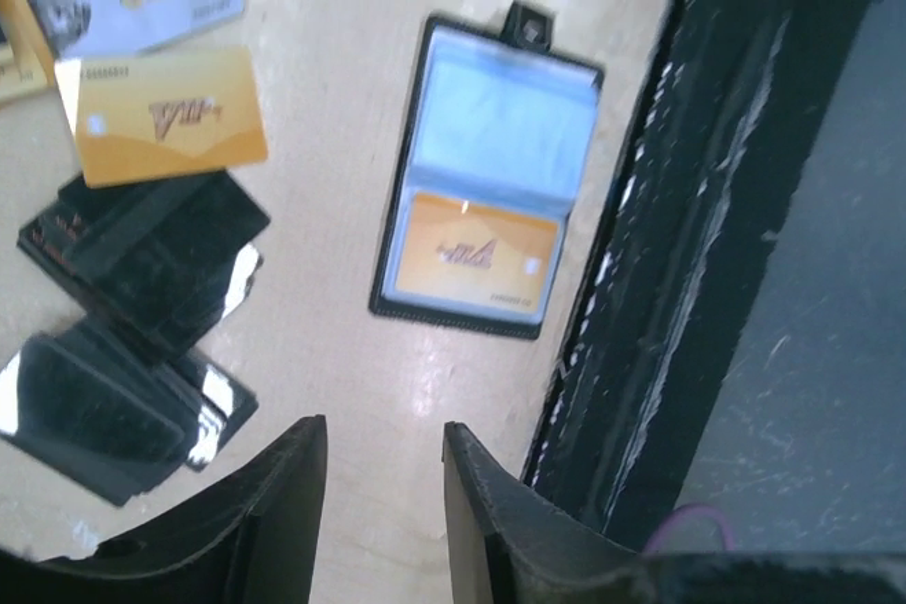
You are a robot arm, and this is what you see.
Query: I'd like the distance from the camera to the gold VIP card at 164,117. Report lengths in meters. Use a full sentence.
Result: From the lens, the gold VIP card at 164,117 is about 0.278 m away.
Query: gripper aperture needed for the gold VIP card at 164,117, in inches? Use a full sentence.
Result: A gripper closing on the gold VIP card at 164,117 needs an opening of about 2.2 in.
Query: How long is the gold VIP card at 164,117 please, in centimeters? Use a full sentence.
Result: The longest visible dimension of the gold VIP card at 164,117 is 8.4 cm.
